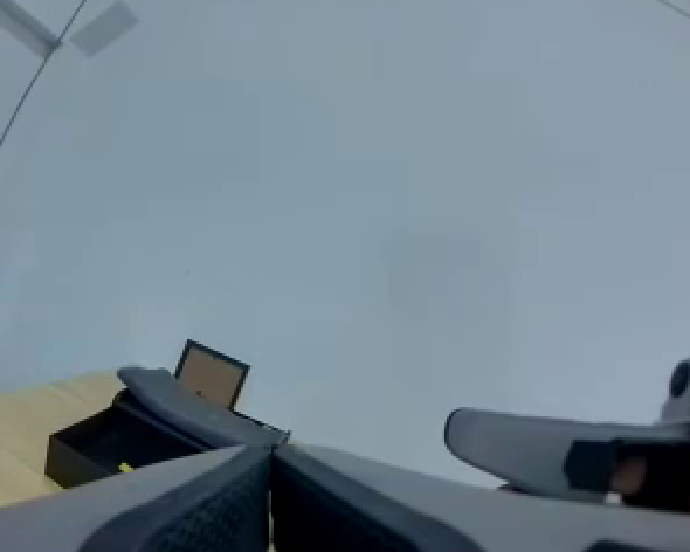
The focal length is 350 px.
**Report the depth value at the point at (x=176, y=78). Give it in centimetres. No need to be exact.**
Roughly 75 cm.

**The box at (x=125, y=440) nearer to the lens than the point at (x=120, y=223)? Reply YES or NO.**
YES

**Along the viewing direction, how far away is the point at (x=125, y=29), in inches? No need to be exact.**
The point at (x=125, y=29) sits about 30 in away.

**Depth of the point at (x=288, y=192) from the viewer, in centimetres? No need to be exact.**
Around 73 cm.

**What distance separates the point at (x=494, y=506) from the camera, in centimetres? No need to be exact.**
7 cm from the camera.

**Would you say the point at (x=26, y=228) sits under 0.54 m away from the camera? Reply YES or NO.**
NO

